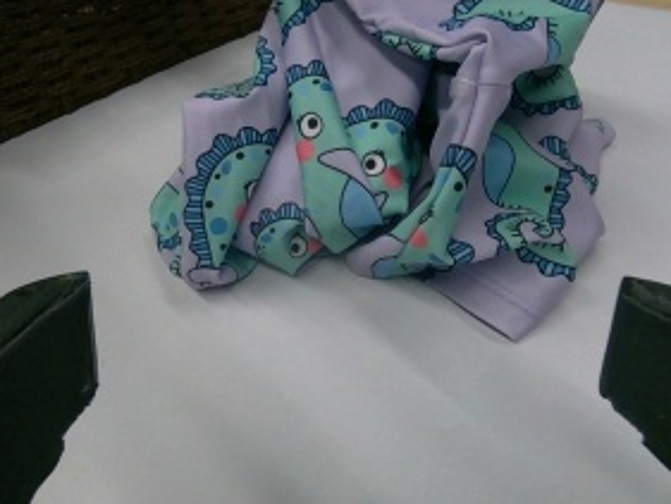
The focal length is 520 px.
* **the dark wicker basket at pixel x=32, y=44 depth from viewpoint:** 314 mm
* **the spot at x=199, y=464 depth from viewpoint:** 165 mm
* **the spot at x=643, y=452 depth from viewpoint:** 159 mm
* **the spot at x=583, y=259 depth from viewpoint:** 216 mm
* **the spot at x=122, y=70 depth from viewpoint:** 363 mm
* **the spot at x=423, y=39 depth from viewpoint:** 177 mm
